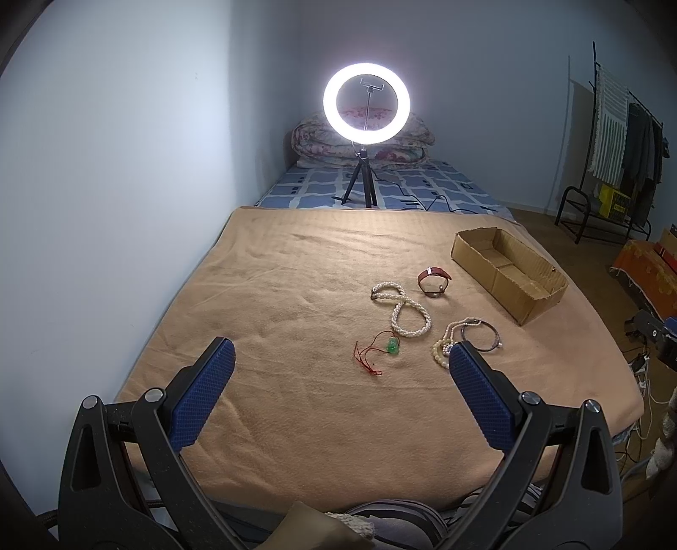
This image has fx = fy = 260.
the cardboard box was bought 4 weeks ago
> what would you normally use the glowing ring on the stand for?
it's for giving even lighting when taking photos or filming.
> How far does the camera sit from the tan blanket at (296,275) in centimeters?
53.3cm
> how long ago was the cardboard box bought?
4 weeks ago
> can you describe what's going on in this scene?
a two-jawed gripper is held over a bed covered with a tan blanket, with some jewelry and an open cardboard box lying on it. a lit ring light on a tripod stands further back, in front of some folded bedding. there's a rack with clothes hanging on it over on the right.
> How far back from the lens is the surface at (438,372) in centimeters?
34.2cm
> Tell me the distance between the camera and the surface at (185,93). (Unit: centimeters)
41.2cm
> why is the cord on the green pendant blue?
the cord on the green pendant is actually red, not blue.
